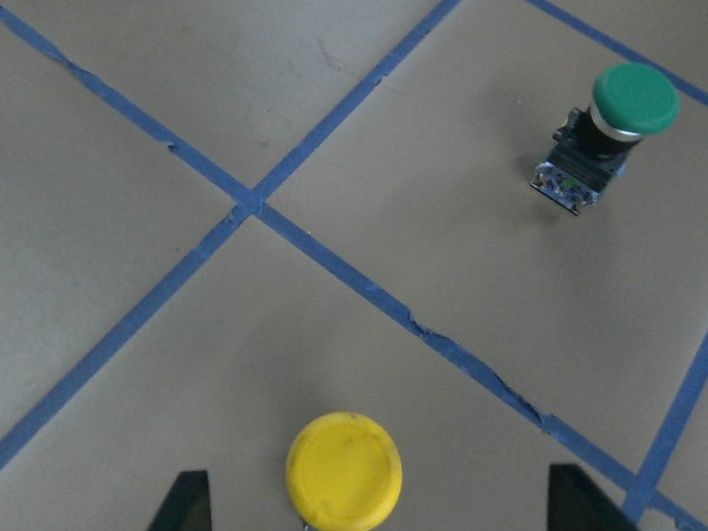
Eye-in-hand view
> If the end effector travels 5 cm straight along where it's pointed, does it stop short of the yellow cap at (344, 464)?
Nope
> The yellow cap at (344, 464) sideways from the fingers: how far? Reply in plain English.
Laterally, the yellow cap at (344, 464) lies away from the gripper tips by 0.9 cm left.
